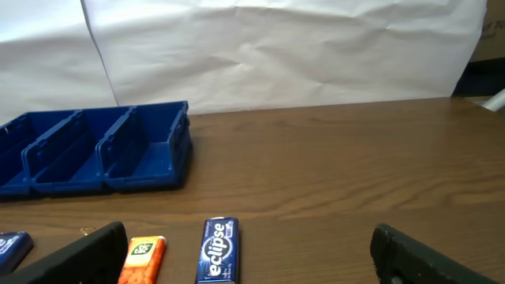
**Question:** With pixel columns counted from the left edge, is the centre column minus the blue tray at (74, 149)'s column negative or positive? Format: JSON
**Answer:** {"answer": "positive"}

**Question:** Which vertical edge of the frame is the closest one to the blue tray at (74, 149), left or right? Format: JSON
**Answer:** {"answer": "left"}

